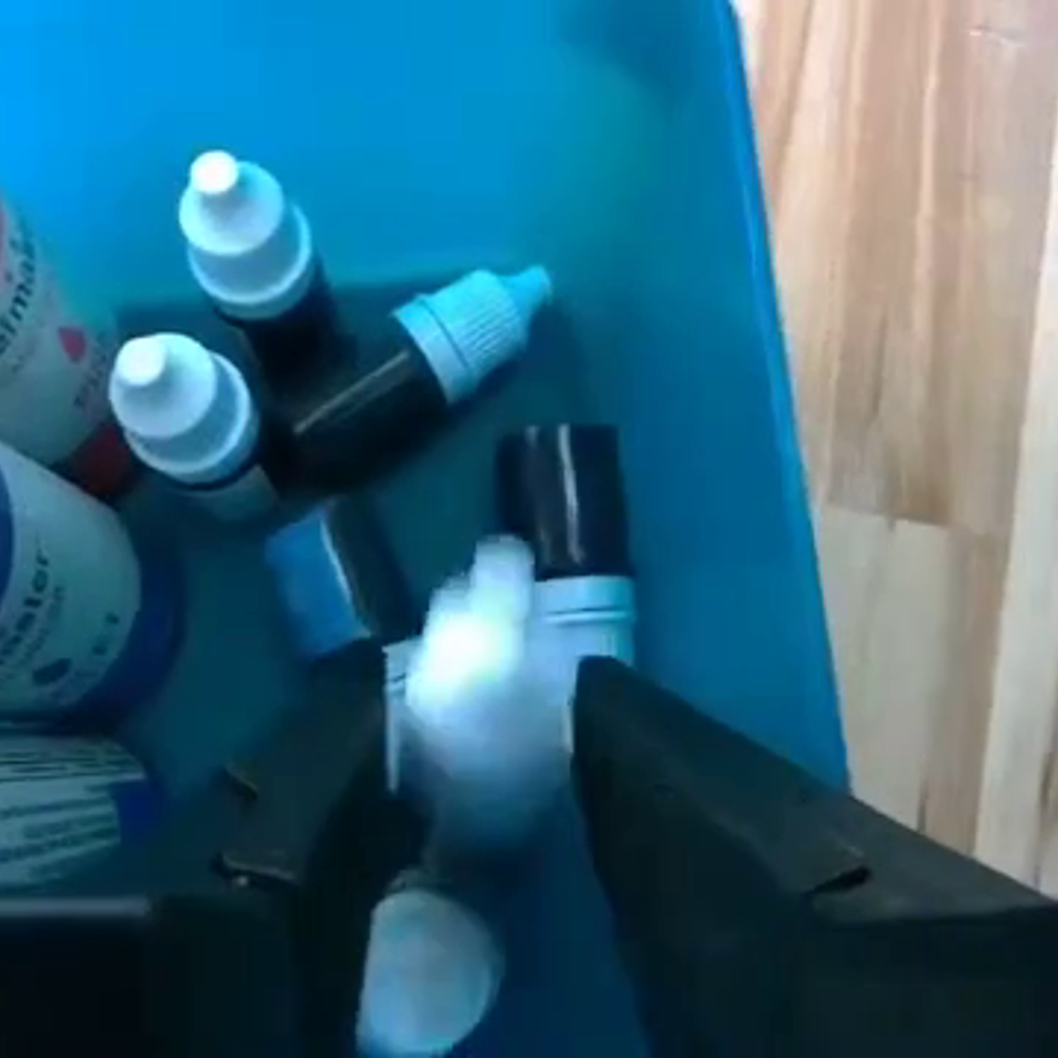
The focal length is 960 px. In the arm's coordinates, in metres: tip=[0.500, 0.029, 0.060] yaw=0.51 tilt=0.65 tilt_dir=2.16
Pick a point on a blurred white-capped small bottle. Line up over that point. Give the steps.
Blurred white-capped small bottle: pixel (477, 674)
Spot straight below the gripper: (500, 703)
Error right in the picture ≈ -0.003 m
Error up in the picture ≈ 0.003 m
Picture right, in the arm's axes = (cos(yaw), sin(yaw)) = (cos(0.51), sin(0.51)) = (0.873, 0.488)
Picture up, in the arm's axes = (-sin(yaw), cos(yaw)) = (-0.488, 0.873)
Move = error right · picture right + error up · picture up = -0.003 · (0.873, 0.488) + 0.003 · (-0.488, 0.873) = (-0.004, 0.001) m
Goal = tip + move = (0.500, 0.029) + (-0.004, 0.001) = (0.496, 0.030) m
Distance to move = √((-0.004)² + 0.001²) = 0.004 m
Lined up to begin with (within 0.02 m)? 0.004 < 0.02, so yes
